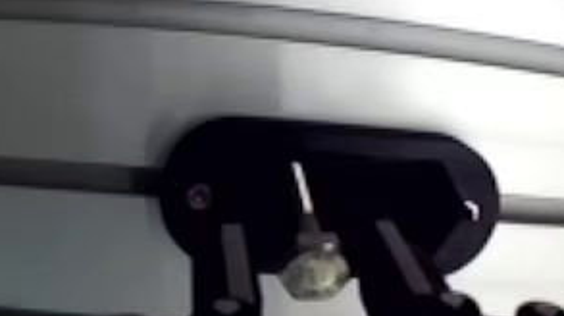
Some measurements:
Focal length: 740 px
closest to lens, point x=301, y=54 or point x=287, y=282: Point x=287, y=282
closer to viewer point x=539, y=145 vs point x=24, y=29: Point x=24, y=29
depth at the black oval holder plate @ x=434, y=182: 22 centimetres
